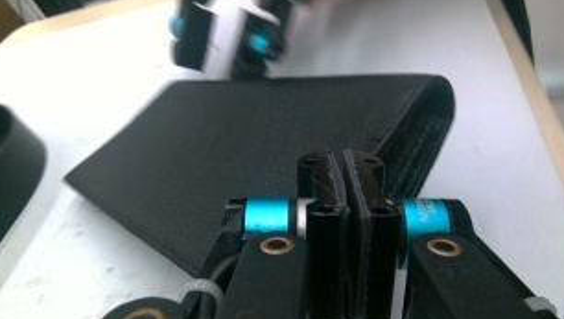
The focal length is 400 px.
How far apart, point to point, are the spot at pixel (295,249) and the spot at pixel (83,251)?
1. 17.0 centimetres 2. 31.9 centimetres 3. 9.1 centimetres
1.
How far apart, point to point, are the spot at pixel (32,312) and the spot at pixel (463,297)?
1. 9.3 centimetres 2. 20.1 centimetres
2.
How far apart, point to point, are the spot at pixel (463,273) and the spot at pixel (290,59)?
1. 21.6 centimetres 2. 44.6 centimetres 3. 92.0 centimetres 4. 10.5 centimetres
1.
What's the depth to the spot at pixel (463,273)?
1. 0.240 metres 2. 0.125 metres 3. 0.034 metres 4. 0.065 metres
4.
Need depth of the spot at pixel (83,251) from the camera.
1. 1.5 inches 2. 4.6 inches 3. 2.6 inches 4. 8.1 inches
4.
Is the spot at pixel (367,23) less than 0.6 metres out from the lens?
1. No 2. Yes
2.
